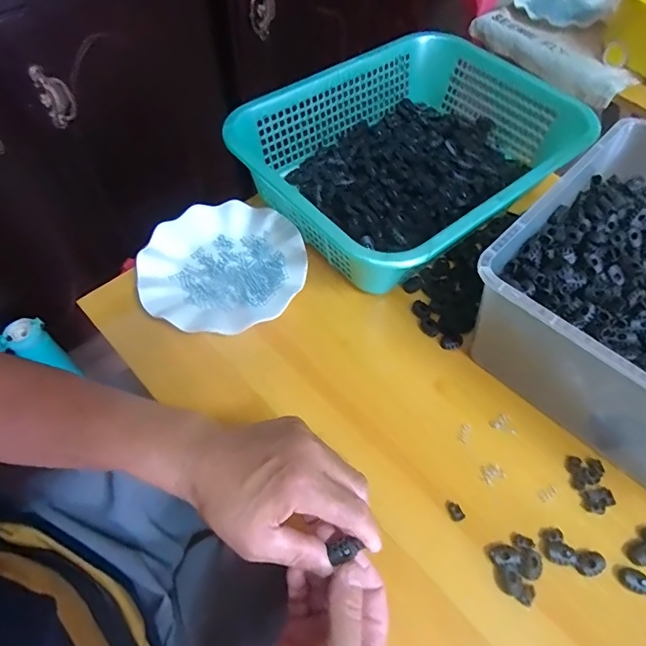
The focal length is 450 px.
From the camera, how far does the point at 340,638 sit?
10.92 inches

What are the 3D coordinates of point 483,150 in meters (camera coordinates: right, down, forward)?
(0.223, -0.239, 0.629)

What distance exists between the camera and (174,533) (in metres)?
0.490

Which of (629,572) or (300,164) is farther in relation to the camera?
(300,164)

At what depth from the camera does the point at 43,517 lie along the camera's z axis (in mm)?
413

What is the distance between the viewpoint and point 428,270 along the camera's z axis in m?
0.535

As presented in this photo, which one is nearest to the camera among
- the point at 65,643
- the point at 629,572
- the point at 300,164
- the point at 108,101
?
the point at 65,643

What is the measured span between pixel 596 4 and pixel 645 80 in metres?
0.239

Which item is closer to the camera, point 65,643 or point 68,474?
point 65,643

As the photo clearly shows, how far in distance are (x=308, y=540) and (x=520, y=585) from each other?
0.183 m

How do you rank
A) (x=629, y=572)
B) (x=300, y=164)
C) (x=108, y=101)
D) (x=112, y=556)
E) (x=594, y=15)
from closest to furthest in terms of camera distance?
(x=629, y=572), (x=112, y=556), (x=300, y=164), (x=108, y=101), (x=594, y=15)

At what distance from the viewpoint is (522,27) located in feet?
2.785

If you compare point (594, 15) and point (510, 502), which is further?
point (594, 15)

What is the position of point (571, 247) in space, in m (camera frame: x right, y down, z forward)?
(0.232, -0.071, 0.424)

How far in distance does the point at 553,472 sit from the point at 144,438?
13.77 inches

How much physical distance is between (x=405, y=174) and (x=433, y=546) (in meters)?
0.395

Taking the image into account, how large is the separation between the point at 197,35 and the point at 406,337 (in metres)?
0.587

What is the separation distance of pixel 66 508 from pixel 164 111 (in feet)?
2.058

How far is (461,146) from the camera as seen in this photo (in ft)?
2.062

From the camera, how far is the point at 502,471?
40.8cm

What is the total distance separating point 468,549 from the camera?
0.384 meters

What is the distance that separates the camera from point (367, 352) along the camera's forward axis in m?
0.478

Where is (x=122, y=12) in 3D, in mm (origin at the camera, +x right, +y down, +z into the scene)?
(-276, -427, 623)
